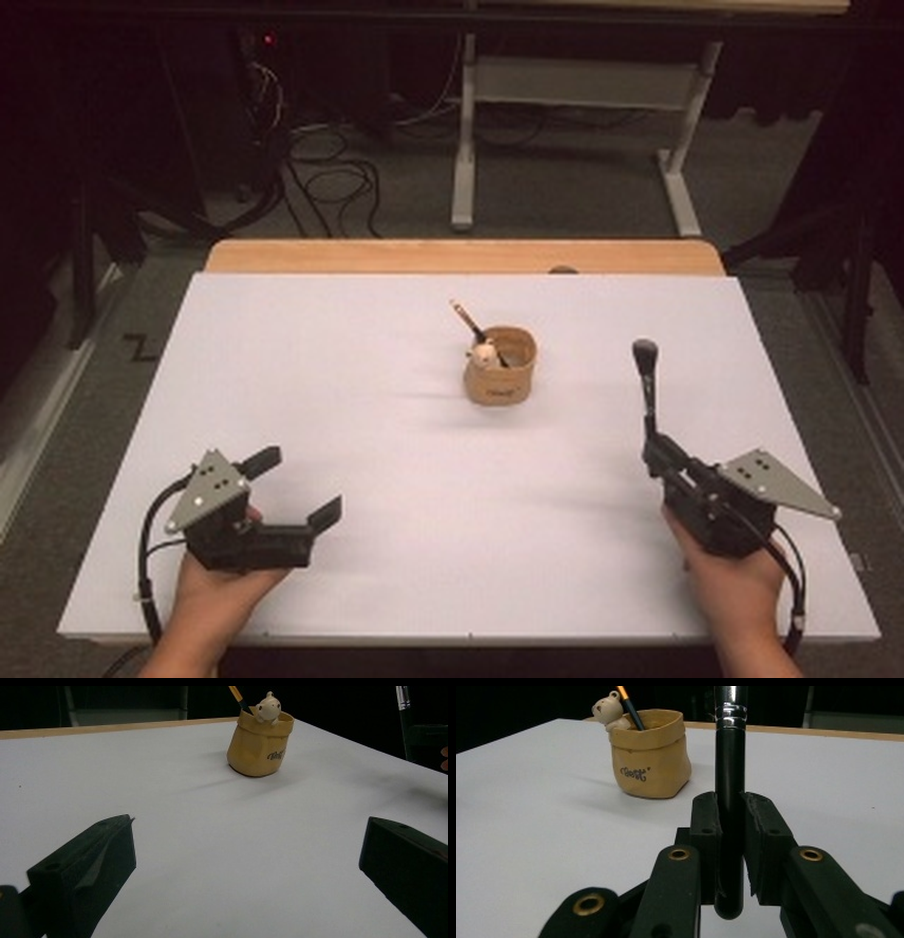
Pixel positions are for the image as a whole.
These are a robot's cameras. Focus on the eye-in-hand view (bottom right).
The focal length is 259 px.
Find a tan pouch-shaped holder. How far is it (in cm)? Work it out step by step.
Location: (650, 756)
Edges: (611, 760), (687, 750)
Span in pixels = sqrt((687 - 611)^2 + (760 - 750)^2) = 77 px
Physical span ≈ 7.9 cm
Depth = focal length * physical span / span in pixels = 259 * 7.9 / 77 = 26.6 cm
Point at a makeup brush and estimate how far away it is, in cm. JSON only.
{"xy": [729, 770], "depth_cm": 8.8}
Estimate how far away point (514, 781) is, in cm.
35.0
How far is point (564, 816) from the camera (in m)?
0.268
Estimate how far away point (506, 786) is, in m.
0.341
